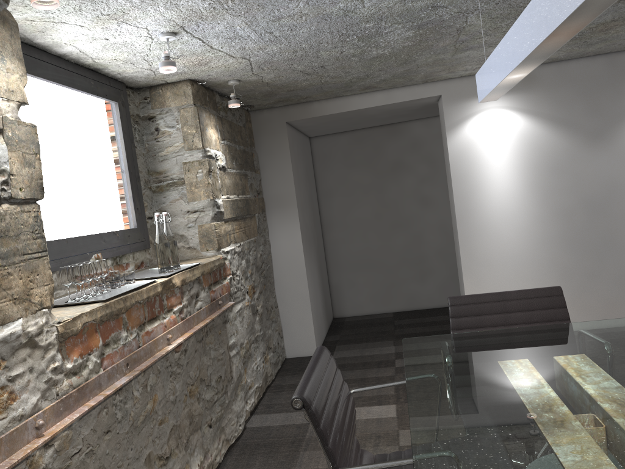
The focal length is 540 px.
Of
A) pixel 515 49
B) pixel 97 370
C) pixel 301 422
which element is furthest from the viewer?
pixel 301 422

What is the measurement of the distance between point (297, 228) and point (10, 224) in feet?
10.4

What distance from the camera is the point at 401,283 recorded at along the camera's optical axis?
5.89 meters

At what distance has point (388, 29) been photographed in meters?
2.77

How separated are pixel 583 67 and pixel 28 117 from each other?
3.90m

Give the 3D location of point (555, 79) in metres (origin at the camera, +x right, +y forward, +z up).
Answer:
(1.90, 4.23, 1.21)

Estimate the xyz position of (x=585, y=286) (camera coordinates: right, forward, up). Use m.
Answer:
(2.18, 4.33, -0.42)

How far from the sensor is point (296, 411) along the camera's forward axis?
11.5 ft

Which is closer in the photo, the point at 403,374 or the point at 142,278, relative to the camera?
the point at 142,278

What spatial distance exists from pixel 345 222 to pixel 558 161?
2.32 meters

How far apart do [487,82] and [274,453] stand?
7.11 ft

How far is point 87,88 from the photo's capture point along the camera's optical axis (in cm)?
272

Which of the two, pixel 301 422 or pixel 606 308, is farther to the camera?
pixel 606 308

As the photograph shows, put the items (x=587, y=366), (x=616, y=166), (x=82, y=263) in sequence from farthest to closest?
(x=616, y=166) > (x=82, y=263) > (x=587, y=366)

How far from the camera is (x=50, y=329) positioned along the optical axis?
1.64 m

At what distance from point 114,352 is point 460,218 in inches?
125

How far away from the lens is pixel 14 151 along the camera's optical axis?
1.56 m

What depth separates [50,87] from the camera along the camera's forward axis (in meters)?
2.46

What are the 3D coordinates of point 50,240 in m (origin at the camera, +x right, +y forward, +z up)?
(-1.10, 2.28, -0.03)

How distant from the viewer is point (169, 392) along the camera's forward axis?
7.82ft

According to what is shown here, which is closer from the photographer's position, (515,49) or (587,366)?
(515,49)

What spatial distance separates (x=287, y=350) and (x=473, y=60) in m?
2.76

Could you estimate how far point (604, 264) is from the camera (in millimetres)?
4292
